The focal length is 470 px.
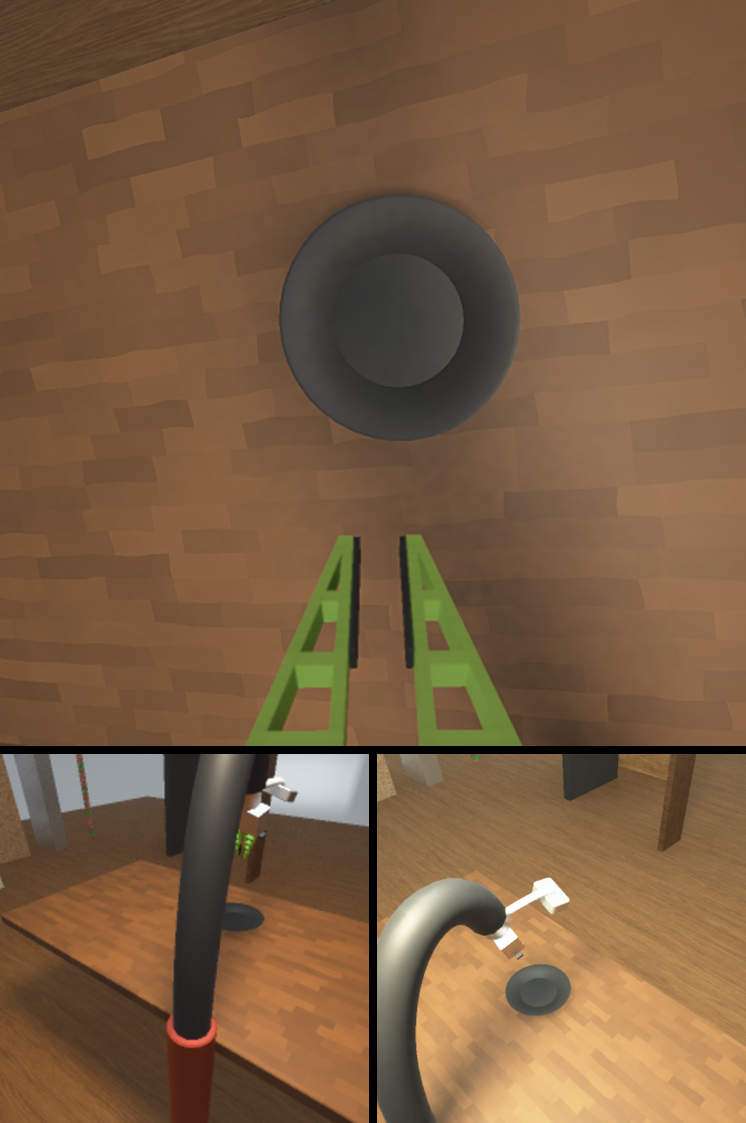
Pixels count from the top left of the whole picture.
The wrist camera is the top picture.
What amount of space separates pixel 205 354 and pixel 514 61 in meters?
0.30

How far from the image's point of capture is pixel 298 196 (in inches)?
13.45

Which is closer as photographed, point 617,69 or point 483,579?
point 617,69

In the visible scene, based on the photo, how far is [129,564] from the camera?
1.408ft

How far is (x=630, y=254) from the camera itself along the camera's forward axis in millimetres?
296

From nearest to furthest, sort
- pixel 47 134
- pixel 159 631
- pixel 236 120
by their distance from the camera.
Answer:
pixel 236 120, pixel 47 134, pixel 159 631

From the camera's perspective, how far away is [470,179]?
0.31m

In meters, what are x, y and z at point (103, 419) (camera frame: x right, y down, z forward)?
(-0.235, 0.040, 0.413)

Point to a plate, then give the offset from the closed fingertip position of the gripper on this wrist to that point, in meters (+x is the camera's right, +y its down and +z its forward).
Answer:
(399, 317), offset (0.017, -0.087, 0.199)

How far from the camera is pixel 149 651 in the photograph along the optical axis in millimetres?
439

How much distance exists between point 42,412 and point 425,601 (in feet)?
1.45

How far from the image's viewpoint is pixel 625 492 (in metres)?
0.32

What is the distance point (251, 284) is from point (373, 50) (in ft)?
0.59

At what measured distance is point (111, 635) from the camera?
0.45m

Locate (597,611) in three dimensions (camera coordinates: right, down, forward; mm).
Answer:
(158, 168, 333)

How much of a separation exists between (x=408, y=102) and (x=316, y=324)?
0.528ft

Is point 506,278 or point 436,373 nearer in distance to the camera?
point 506,278

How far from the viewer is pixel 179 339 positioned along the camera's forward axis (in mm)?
383
